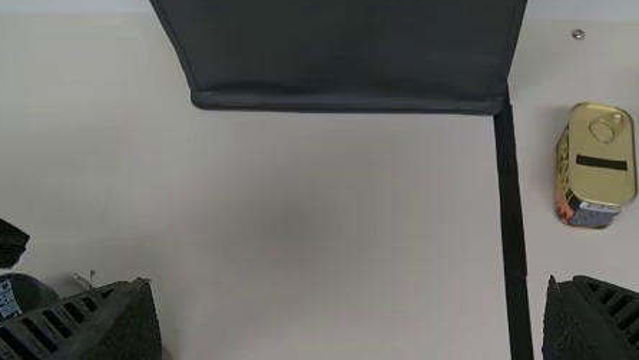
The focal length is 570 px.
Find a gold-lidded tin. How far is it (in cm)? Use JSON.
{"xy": [596, 154], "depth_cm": 46.5}
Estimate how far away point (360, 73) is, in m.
0.50
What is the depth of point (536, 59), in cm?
56.9
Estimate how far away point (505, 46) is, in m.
0.47
